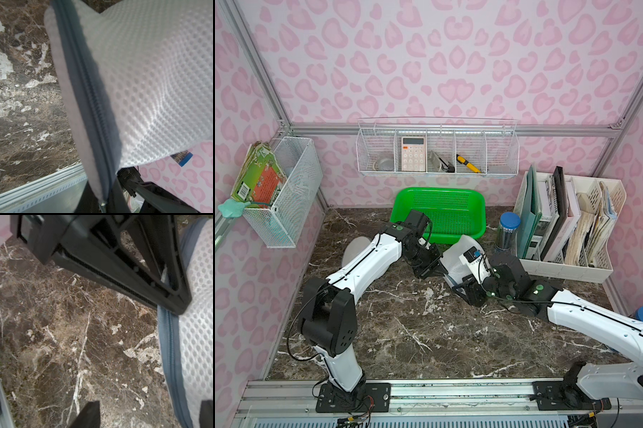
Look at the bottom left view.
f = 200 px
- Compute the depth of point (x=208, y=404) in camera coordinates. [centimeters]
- 8.5 cm
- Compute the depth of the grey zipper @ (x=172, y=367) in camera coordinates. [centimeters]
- 12.5 cm
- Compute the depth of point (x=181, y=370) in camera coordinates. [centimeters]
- 12.4 cm
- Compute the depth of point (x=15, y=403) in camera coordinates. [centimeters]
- 36.9 cm
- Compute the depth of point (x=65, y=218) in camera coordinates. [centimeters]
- 7.7 cm
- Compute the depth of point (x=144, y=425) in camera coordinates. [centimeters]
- 26.1 cm
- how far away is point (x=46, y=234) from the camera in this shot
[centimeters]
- 9.5 cm
